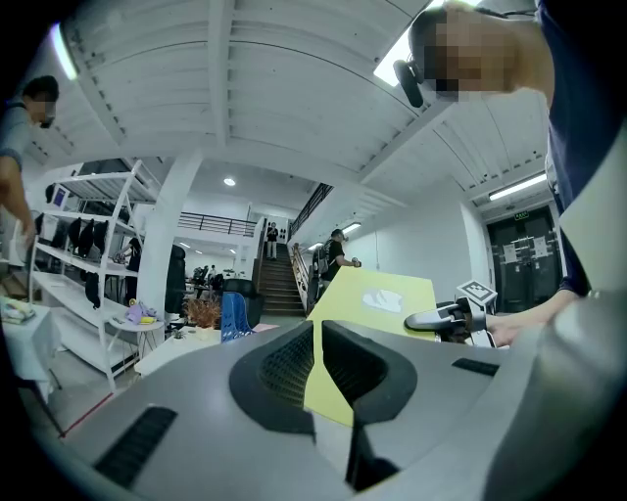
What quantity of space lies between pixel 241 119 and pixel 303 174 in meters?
1.044

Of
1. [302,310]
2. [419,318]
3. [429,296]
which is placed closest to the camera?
[419,318]

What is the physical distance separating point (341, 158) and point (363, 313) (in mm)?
2129

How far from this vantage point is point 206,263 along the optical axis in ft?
19.499

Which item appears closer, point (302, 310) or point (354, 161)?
point (354, 161)

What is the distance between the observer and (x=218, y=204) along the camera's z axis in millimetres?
6109

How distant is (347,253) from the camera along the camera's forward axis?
13.950ft

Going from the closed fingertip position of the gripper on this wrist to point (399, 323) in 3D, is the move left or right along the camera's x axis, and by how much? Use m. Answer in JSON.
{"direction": "right", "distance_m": 0.156}

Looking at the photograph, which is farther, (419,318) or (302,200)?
(302,200)

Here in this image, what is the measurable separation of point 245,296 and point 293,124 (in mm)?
1939

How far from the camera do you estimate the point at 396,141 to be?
1373 millimetres

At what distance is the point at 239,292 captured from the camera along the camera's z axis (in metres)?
1.321

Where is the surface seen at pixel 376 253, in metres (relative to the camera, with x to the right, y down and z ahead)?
(1.425, 0.098, 3.203)

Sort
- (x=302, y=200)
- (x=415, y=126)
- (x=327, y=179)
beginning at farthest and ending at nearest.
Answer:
(x=302, y=200) > (x=327, y=179) > (x=415, y=126)

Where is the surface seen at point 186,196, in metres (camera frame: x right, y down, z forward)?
(-1.512, -0.638, 1.386)

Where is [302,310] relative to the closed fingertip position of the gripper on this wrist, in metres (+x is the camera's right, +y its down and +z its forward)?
(-0.291, 1.448, 3.353)

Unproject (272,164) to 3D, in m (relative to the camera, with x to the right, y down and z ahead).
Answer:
(-0.534, -1.109, 1.742)

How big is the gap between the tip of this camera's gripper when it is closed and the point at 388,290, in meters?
0.270

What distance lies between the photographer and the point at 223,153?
1483 mm

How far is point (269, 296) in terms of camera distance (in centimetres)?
362.8

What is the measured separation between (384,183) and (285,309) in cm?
343.1

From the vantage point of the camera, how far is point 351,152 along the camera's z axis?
1731 millimetres

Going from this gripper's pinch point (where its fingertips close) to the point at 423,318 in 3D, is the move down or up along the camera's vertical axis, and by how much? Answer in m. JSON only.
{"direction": "down", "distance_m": 0.068}

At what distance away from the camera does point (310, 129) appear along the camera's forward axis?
56.92 inches

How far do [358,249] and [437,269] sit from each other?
210.1 cm

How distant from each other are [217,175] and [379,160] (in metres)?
6.269

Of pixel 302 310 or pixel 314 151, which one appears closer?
pixel 314 151
